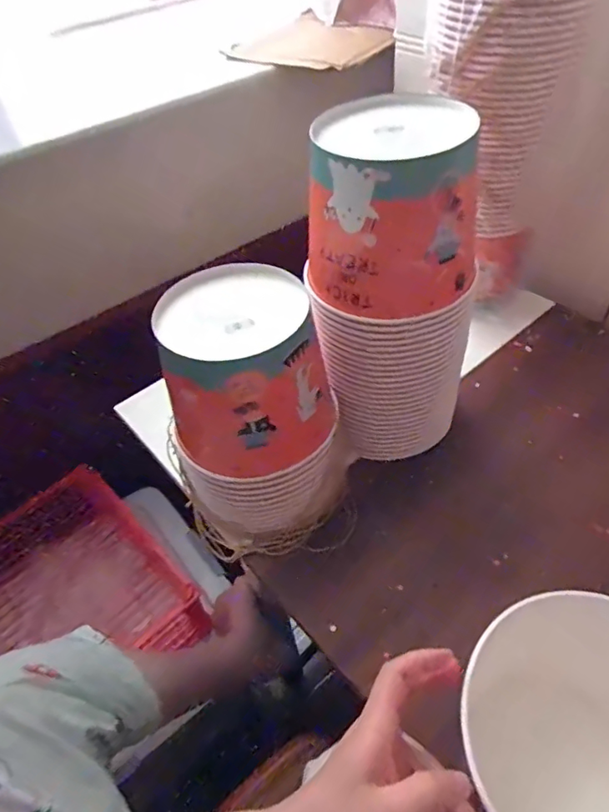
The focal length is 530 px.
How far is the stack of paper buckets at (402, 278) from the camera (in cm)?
53.5
